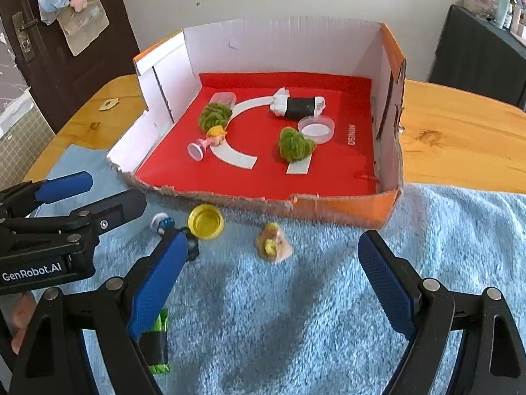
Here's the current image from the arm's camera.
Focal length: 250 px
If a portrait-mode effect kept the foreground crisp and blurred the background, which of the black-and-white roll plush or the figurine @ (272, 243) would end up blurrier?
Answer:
the black-and-white roll plush
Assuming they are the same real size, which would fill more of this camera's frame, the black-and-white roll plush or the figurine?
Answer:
the figurine
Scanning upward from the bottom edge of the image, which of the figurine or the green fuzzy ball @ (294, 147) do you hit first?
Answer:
the figurine
